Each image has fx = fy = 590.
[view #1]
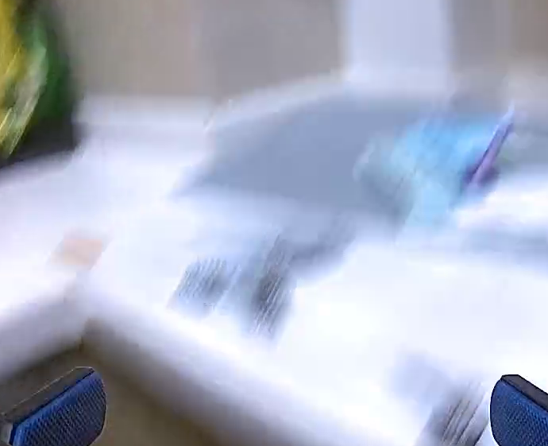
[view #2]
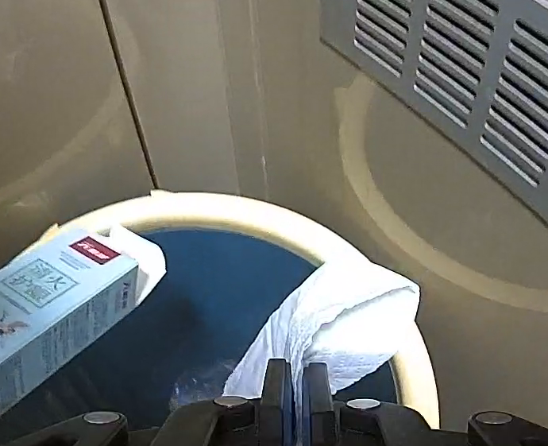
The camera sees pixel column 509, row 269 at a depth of 26.0 centimeters.
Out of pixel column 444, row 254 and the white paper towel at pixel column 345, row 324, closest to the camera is the white paper towel at pixel column 345, row 324.
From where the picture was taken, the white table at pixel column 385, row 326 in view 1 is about 28.2 centimeters away.
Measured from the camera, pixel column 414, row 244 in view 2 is 32.5 centimeters away.
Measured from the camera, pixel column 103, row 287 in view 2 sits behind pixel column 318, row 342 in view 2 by 9.6 centimeters.
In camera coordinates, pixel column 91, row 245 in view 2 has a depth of 27.3 centimeters.
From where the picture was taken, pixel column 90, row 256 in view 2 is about 26.5 centimeters away.
